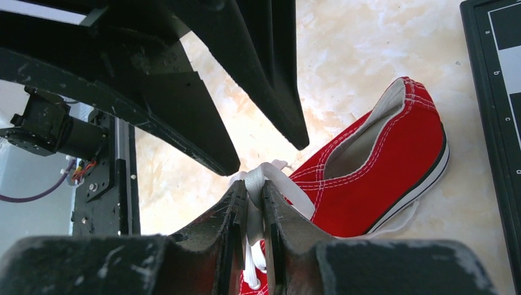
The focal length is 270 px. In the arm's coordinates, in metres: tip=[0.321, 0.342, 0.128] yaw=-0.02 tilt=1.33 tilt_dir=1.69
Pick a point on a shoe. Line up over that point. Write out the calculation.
Shoe: pixel (376, 167)
Spot straight below the gripper: (253, 185)
Offset right in the image ≈ 0.061 m
Offset up in the image ≈ 0.016 m
Image right, in the arm's axes = (cos(yaw), sin(yaw)) = (cos(-0.02), sin(-0.02)) = (1.000, -0.020)
Image up, in the arm's axes = (-sin(yaw), cos(yaw)) = (0.020, 1.000)
Move = offset right * image right + offset up * image up = 0.061 * (1.000, -0.020) + 0.016 * (0.020, 1.000) = (0.061, 0.015) m
Target = tip + move = (0.321, 0.342) + (0.061, 0.015) = (0.382, 0.357) m
Distance to move = sqrt(0.061^2 + 0.015^2) = 0.063 m
Already lined up (within 0.02 m)? 0.063 >= 0.02, so no
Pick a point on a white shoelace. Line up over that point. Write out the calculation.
White shoelace: pixel (266, 172)
Spot straight below the gripper: (253, 185)
Offset right in the image ≈ 0.010 m
Offset up in the image ≈ 0.005 m
Image right, in the arm's axes = (cos(yaw), sin(yaw)) = (cos(-0.02), sin(-0.02)) = (1.000, -0.020)
Image up, in the arm's axes = (-sin(yaw), cos(yaw)) = (0.020, 1.000)
Move = offset right * image right + offset up * image up = 0.010 * (1.000, -0.020) + 0.005 * (0.020, 1.000) = (0.010, 0.005) m
Target = tip + move = (0.321, 0.342) + (0.010, 0.005) = (0.331, 0.347) m
Distance to move = sqrt(0.010^2 + 0.005^2) = 0.011 m
Already lined up (within 0.02 m)? 0.011 < 0.02, so yes
